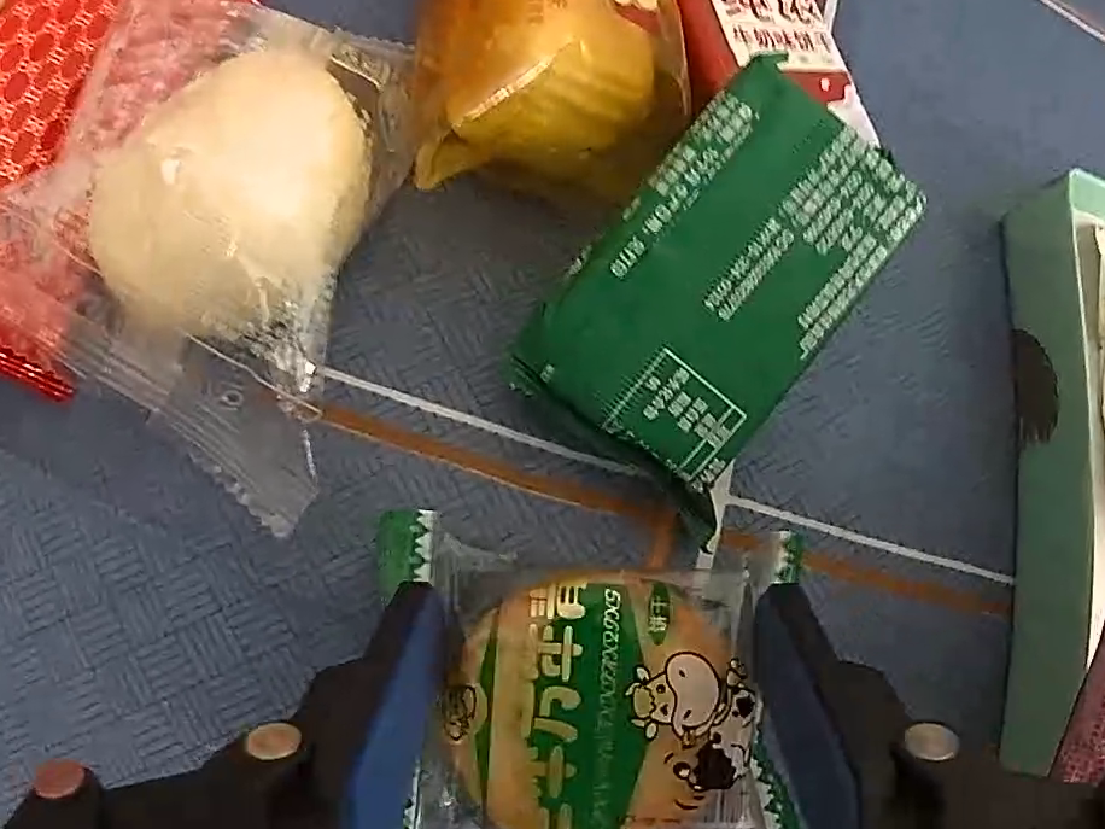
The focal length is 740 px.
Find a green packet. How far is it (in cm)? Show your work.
Position in the image: (718, 284)
Endpoints: (627, 205), (813, 363)
Apparent size = √((813 − 627)² + (363 − 205)²) = 244 px
Real size ≈ 4.2 cm
Distance = focal length × real size ÷ apparent size = 740 × 4.2 ÷ 244 = 12.7 cm
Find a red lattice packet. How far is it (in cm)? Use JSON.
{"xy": [4, 151], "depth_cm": 11.0}
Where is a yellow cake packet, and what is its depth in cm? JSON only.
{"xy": [535, 6], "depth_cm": 11.6}
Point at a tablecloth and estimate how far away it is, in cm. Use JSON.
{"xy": [28, 646], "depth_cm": 11.4}
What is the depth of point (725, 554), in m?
0.149
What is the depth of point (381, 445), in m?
0.140
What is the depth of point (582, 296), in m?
0.126
